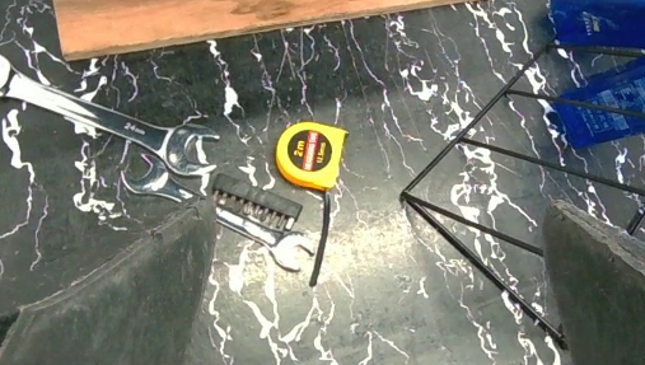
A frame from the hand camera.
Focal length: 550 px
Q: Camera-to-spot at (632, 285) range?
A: 92 mm.
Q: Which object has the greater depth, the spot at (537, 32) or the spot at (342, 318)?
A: The spot at (537, 32).
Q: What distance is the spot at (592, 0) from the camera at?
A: 528 mm.
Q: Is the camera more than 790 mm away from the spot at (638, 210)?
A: Nope.
